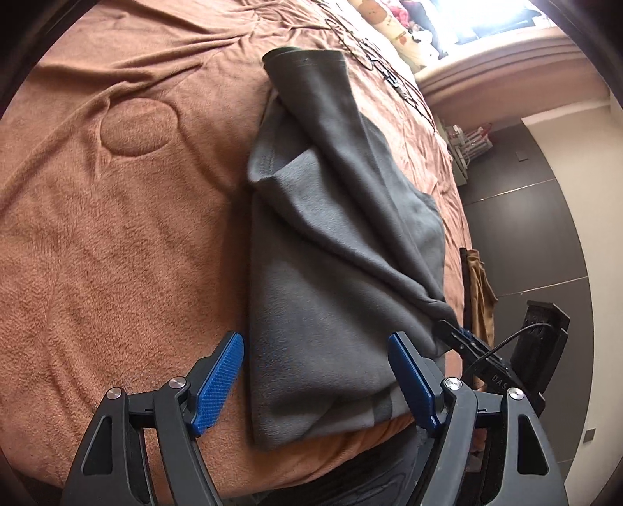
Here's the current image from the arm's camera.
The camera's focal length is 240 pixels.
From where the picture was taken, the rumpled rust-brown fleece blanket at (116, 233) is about 0.09 m away.
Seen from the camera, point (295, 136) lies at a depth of 0.16 m.
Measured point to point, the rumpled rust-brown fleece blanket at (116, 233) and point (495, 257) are 1.79 m apart.
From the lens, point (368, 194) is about 0.17 m away.
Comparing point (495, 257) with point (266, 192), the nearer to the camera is point (266, 192).
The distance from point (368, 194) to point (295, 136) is 0.07 m.
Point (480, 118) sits 1.21 m from the camera.
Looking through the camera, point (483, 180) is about 1.40 m away.
